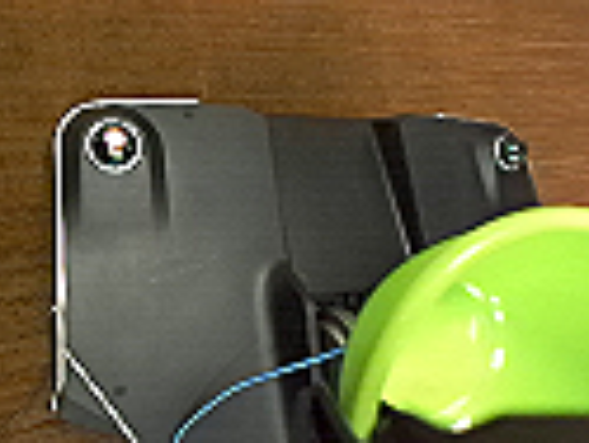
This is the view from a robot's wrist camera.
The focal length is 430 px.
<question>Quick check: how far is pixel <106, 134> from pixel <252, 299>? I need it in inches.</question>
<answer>Around 8.6 inches.</answer>
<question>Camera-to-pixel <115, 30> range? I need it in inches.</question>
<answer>Around 25.3 inches.</answer>
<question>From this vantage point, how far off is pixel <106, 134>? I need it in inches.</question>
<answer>Around 16.0 inches.</answer>
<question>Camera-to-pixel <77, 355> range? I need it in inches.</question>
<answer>Around 14.5 inches.</answer>
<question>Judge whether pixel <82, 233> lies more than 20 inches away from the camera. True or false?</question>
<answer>False.</answer>
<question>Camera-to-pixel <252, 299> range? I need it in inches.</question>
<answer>Around 17.2 inches.</answer>
